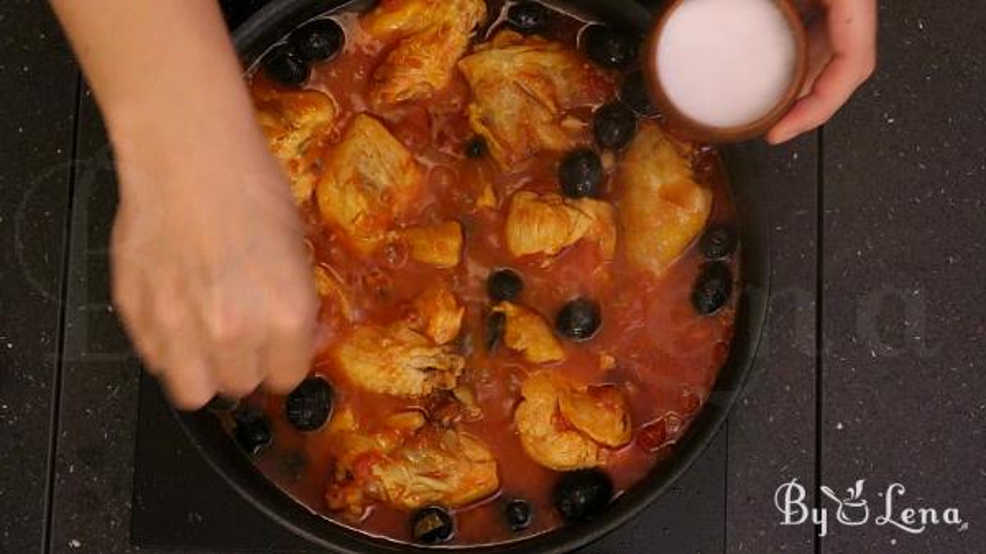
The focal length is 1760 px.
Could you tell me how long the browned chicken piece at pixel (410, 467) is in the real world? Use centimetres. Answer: 7.3
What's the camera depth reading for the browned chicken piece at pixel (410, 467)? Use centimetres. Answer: 80.7
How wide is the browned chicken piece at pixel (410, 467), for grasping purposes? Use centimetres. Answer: 4.4
